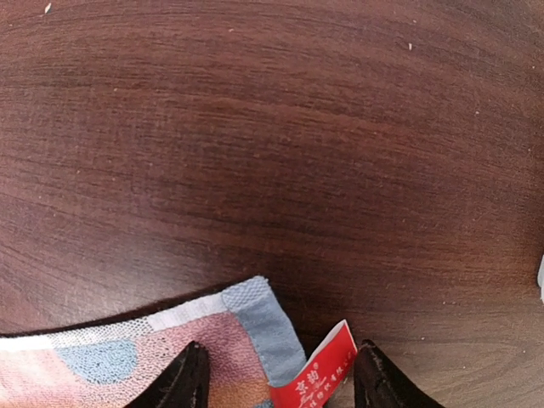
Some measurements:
1. Estimate the camera's range to the red tag at <316, 372>. (Unit: centimetres) Answer in JSON.
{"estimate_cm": 8.9}
2. Estimate the camera's range to pixel <444, 344>. (Unit: centimetres) Answer in JSON.
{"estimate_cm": 9.8}
3. Estimate the camera's range to pixel <158, 128>. (Unit: centimetres) Answer in JSON.
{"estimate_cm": 8.9}
4. Estimate the camera's range to pixel <484, 129>. (Unit: centimetres) Answer in JSON.
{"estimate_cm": 9.3}
5. Estimate the camera's range to pixel <271, 242>. (Unit: centimetres) Answer in JSON.
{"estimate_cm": 9.3}
6. Estimate the camera's range to pixel <455, 102>. (Unit: centimetres) Answer in JSON.
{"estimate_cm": 9.2}
